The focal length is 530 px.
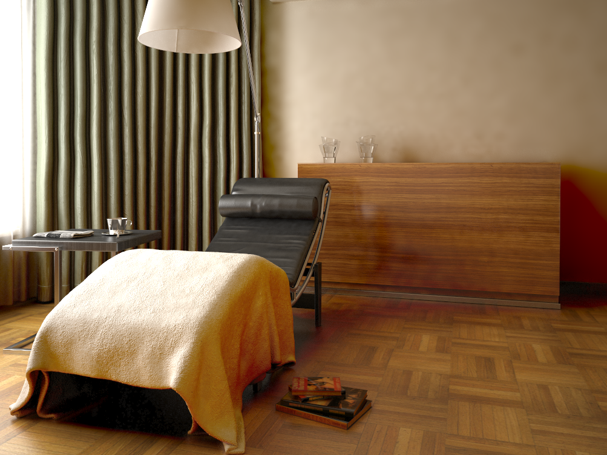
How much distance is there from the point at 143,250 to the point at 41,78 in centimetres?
176

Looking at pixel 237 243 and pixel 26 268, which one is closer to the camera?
pixel 237 243

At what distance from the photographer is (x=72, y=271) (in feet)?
11.5

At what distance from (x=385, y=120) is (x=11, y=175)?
251 cm

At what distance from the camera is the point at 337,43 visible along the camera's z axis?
396cm

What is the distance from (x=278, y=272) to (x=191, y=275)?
46 centimetres

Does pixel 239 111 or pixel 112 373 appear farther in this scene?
pixel 239 111

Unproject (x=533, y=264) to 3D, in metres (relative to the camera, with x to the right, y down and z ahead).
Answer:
(1.42, 0.23, 3.32)

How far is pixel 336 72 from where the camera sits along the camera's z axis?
3.99 meters

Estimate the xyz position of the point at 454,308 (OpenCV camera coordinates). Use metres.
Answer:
(0.92, 0.49, 3.33)

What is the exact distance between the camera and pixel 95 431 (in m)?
1.79

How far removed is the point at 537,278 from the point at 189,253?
224 cm

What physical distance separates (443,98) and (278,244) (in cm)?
179

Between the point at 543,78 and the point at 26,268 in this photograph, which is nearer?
the point at 26,268

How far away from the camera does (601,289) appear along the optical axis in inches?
143

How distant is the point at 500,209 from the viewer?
334cm

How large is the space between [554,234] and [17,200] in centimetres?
329

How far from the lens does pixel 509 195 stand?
3.32 m

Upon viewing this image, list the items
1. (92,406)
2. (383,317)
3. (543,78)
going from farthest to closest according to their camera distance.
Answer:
(543,78) → (383,317) → (92,406)

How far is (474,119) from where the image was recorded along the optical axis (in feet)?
12.3

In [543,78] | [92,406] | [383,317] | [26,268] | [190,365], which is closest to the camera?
[190,365]

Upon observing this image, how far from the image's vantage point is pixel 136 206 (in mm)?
3635

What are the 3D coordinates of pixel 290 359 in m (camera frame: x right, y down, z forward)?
(-0.06, 0.55, 2.31)
